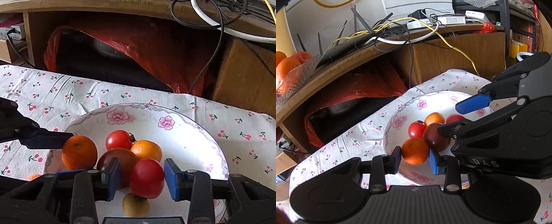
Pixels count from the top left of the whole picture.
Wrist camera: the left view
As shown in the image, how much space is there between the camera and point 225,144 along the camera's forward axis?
0.784 ft

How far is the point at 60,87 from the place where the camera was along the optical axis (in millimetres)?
300

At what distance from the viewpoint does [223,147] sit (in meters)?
0.236

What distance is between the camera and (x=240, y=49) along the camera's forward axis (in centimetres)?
24.6

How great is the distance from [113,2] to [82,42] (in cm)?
17.9

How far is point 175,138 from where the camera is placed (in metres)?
0.232

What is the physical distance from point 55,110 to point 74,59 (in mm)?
191

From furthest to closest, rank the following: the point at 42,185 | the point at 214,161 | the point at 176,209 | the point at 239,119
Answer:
the point at 239,119
the point at 214,161
the point at 176,209
the point at 42,185

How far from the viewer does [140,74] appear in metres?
0.387

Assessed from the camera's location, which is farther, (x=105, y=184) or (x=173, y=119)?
(x=173, y=119)

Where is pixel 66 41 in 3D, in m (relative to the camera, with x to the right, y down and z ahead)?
(-0.158, -0.154, 0.402)

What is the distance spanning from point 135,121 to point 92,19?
28.7 cm

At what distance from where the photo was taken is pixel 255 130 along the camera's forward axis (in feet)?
0.828

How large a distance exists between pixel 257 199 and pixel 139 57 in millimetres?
311

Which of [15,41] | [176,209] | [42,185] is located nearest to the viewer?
[42,185]

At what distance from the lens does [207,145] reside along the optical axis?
207 mm

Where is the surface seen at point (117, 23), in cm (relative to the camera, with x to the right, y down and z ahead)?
(-4.4, -18.4, 38.8)

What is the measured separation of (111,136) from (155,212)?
88 millimetres

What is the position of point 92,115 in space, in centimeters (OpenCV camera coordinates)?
(-5.2, 0.4, 22.9)

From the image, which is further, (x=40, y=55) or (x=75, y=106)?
(x=40, y=55)

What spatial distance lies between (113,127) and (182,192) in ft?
0.509

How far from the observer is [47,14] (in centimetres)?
37.2

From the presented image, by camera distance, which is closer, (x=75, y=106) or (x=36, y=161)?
(x=36, y=161)
